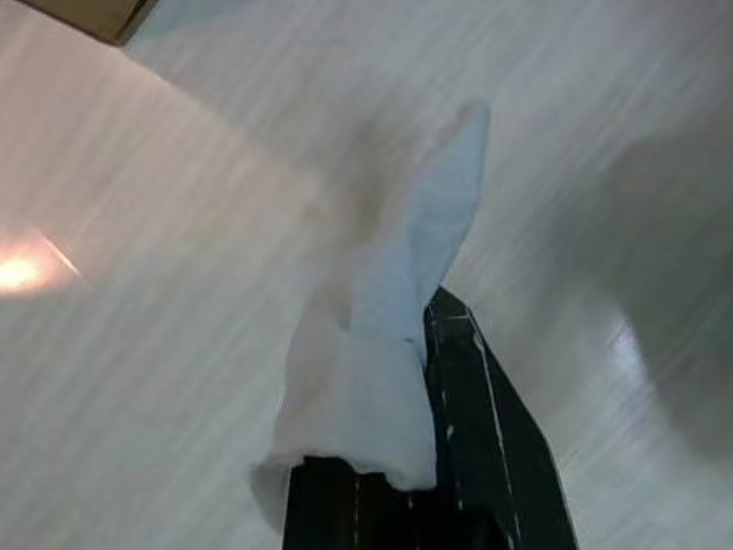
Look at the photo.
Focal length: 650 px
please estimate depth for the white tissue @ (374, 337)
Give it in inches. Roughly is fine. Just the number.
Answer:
3
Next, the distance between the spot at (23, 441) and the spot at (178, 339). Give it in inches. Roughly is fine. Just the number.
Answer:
10
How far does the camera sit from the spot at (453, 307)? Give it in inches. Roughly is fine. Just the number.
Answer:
4
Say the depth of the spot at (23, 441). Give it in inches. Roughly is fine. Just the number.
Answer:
32
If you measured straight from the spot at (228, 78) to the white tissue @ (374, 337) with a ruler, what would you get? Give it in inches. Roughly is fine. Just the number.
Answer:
28
